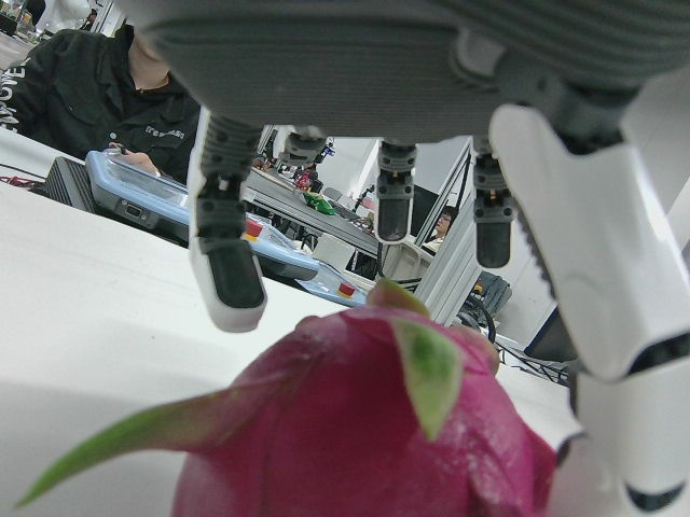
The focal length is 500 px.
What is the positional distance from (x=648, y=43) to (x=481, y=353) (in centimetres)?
10.6

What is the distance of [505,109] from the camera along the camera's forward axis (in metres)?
0.08

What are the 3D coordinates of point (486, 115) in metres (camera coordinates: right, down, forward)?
(0.027, -0.027, 0.097)

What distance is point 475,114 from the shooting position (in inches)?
3.82

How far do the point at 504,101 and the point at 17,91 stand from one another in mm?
1413

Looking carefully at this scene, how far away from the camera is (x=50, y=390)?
20.8cm

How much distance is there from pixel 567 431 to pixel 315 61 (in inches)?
24.96

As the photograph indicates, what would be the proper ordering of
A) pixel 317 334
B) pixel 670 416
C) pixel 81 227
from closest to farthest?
pixel 670 416 → pixel 317 334 → pixel 81 227

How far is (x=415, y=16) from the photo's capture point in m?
0.08

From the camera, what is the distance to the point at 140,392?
0.780ft

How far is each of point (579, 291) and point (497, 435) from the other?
0.05 metres

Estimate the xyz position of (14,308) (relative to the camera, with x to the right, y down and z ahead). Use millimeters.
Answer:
(-168, 27, 252)

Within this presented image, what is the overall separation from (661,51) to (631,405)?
5.1 cm

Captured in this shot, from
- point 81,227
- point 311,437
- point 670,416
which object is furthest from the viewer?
point 81,227

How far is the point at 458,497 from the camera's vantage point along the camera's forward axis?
10.1cm

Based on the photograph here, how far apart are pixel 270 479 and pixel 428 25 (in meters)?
0.09

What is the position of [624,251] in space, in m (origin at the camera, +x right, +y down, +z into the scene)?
(0.040, -0.001, 0.072)

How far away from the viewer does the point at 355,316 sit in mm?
137

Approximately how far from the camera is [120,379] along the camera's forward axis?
24.0 cm

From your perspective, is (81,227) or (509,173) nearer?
(509,173)

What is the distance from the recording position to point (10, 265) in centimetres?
29.1

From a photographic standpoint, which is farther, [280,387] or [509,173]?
[280,387]

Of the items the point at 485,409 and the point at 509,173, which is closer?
the point at 509,173
